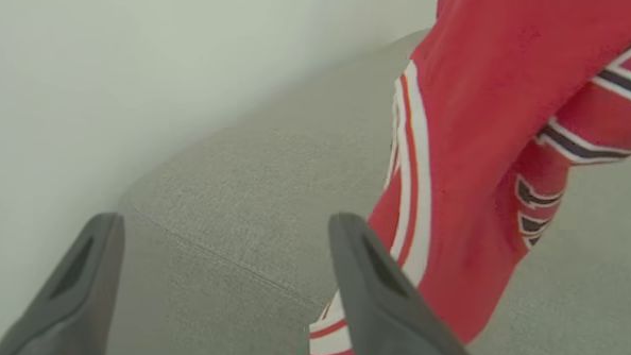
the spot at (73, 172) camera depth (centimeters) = 60.7
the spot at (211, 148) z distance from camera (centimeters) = 60.9
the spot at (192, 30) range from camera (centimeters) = 70.4
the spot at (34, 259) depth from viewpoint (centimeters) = 60.1
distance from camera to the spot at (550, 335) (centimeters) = 42.4
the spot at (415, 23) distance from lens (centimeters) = 159.4
